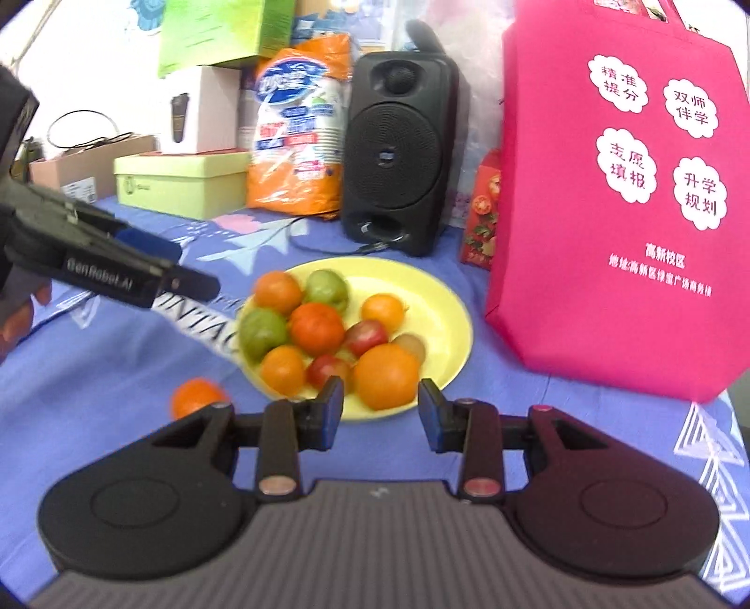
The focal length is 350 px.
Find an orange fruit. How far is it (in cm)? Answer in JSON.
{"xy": [386, 375], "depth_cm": 20.4}
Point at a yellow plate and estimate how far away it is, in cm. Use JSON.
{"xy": [438, 318], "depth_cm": 29.3}
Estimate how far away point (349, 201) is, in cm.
39.7
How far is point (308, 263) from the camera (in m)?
0.330
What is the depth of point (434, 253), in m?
0.402
